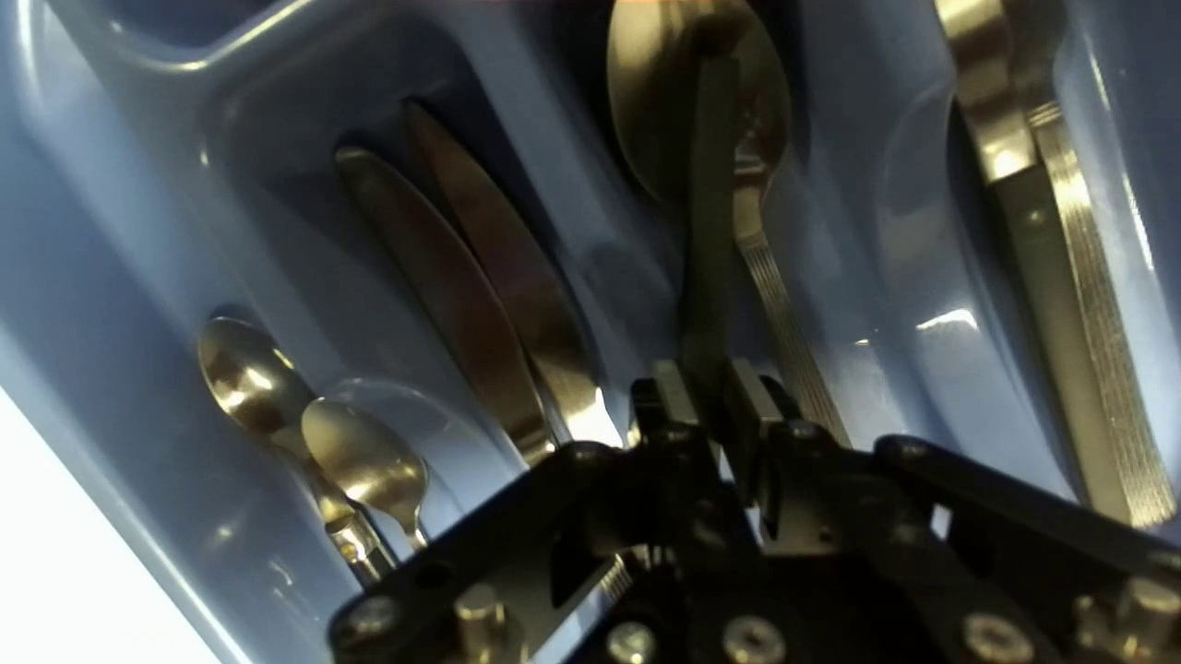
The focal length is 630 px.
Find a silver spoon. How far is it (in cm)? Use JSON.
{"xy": [363, 453], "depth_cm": 18.6}
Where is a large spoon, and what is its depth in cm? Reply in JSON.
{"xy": [260, 390], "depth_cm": 18.3}
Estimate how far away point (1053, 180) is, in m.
0.149
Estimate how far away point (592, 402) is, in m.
0.176
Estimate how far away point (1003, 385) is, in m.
0.166
